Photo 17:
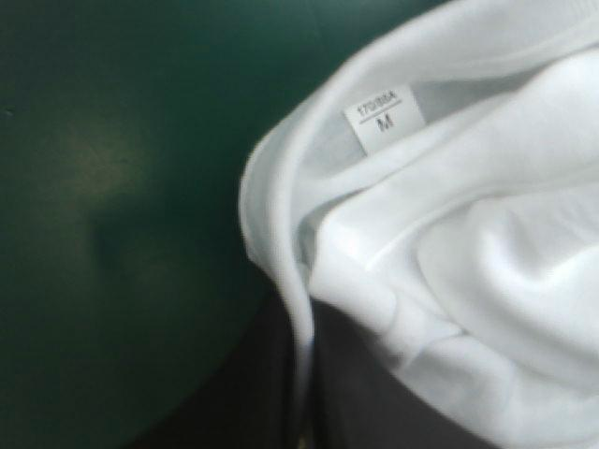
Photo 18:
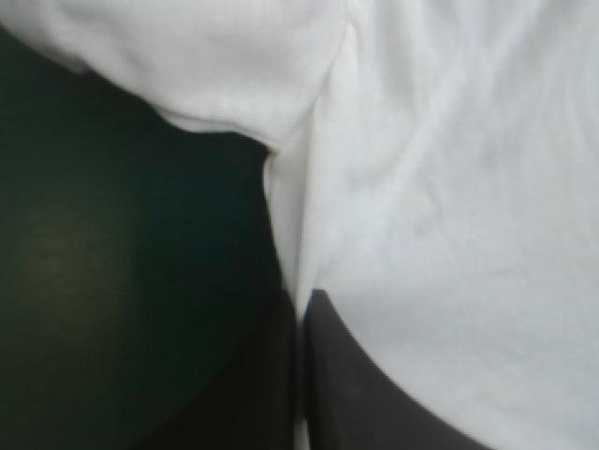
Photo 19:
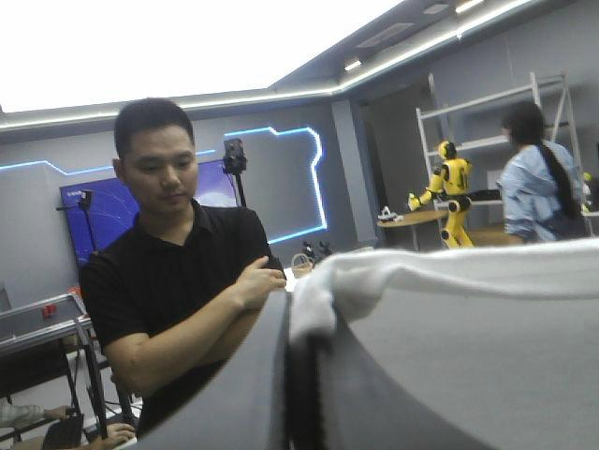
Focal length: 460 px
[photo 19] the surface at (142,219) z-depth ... 106cm
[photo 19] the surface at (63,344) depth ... 302cm
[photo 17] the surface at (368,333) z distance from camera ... 11cm
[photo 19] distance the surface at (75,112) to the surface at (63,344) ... 261cm
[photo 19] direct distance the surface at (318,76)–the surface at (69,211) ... 323cm
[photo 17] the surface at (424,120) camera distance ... 10cm
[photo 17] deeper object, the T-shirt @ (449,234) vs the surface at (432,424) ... the T-shirt @ (449,234)
